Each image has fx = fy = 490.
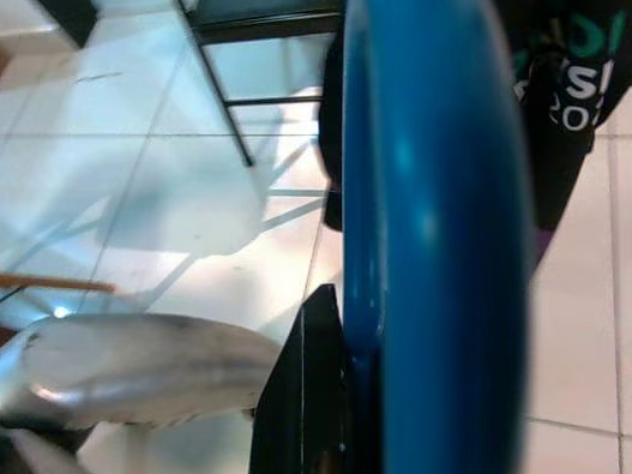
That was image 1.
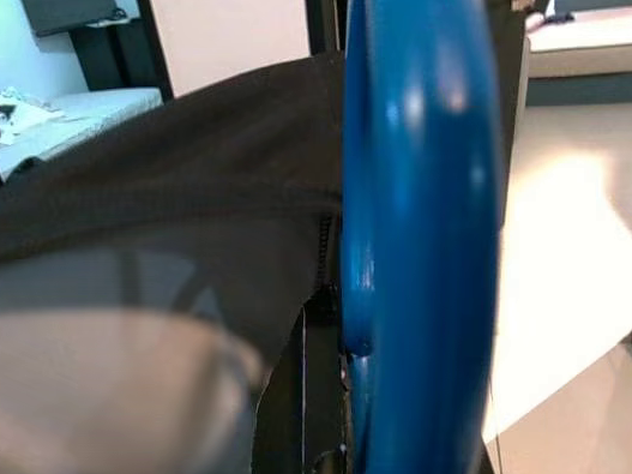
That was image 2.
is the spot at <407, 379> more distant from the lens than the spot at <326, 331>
no
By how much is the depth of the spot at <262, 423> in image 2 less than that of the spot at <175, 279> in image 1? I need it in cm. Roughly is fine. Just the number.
98
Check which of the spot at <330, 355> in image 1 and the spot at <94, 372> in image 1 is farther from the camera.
spot at <94, 372> in image 1
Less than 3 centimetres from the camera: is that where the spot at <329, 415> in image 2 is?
no
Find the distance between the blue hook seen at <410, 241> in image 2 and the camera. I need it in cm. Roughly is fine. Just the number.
5
